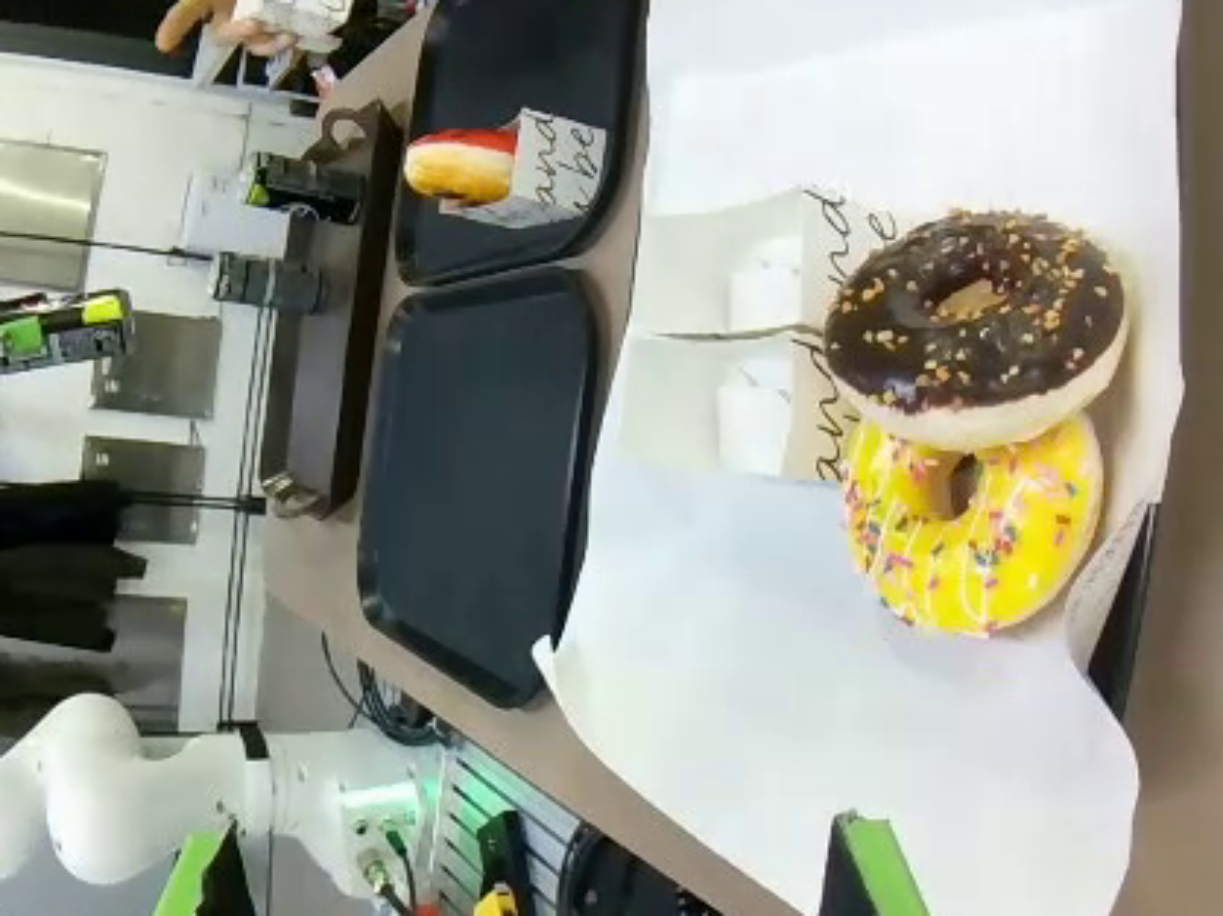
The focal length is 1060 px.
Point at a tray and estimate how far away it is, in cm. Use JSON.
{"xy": [481, 460], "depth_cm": 70.3}
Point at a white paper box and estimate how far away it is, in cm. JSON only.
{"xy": [557, 153], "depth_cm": 55.4}
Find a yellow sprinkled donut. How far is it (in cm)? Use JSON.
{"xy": [966, 572], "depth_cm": 30.3}
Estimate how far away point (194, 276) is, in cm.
366.2
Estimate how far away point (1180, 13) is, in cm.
24.1
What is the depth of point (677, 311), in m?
0.435
